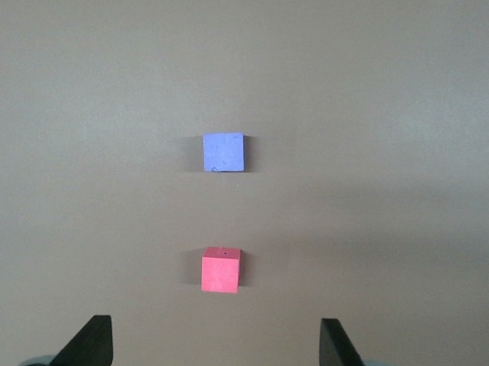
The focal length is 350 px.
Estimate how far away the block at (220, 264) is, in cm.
59.7
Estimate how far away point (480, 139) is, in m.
0.585
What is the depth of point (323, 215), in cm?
61.7
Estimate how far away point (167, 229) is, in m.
0.634
